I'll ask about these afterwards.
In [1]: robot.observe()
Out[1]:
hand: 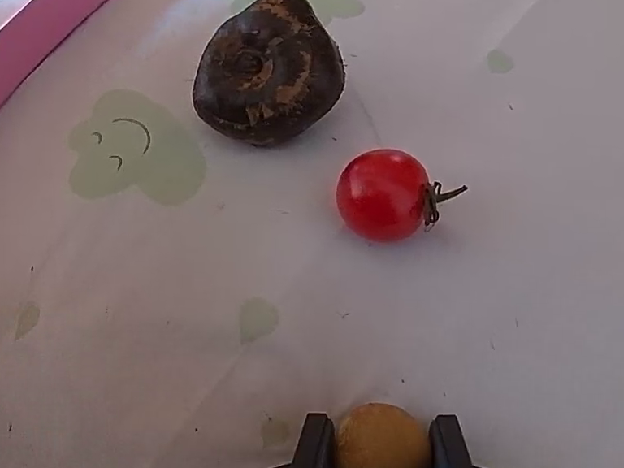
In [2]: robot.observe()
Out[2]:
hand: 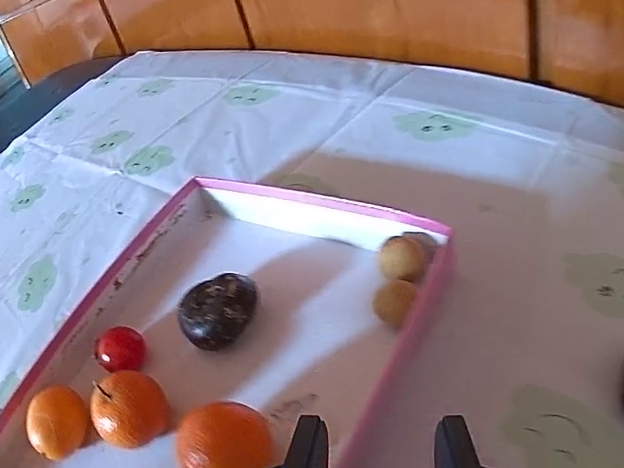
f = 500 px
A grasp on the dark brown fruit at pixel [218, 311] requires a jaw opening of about 2 inches.
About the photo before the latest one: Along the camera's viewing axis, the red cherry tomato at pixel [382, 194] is 5 inches out.
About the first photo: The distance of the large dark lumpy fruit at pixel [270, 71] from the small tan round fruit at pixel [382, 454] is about 4 inches.
